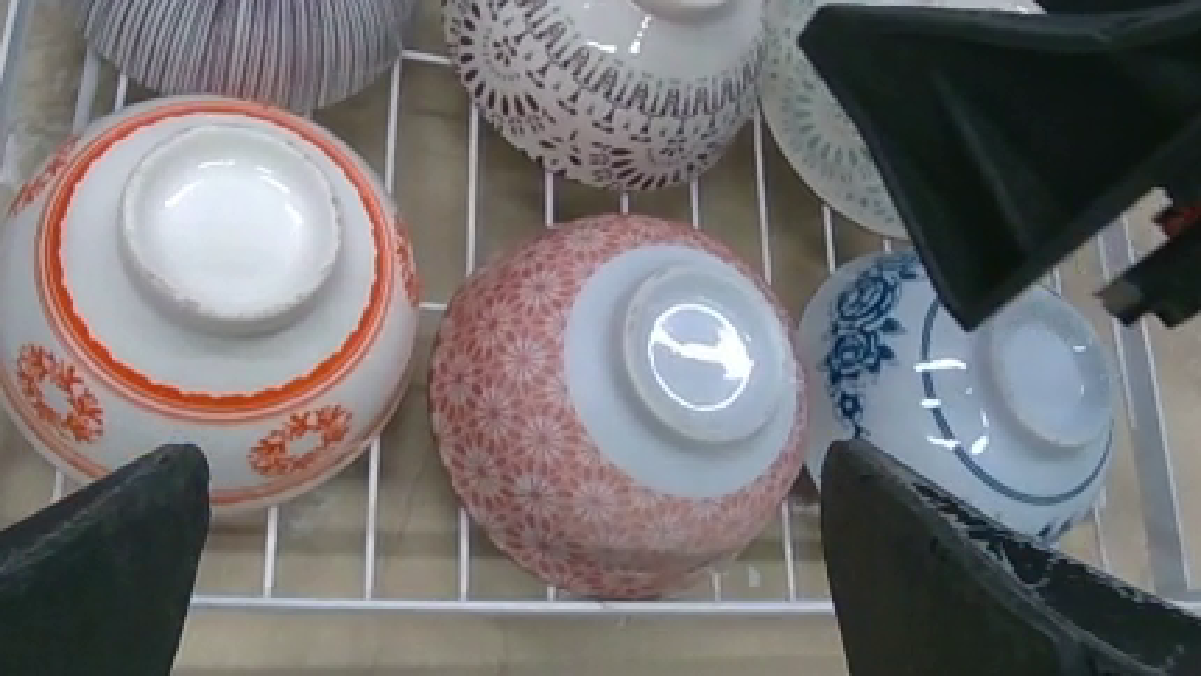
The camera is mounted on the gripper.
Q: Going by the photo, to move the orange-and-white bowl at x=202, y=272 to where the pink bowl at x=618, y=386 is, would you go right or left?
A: Right
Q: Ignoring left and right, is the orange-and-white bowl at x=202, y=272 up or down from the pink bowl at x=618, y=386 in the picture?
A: Up
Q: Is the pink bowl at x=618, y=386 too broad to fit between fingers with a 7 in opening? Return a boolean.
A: False
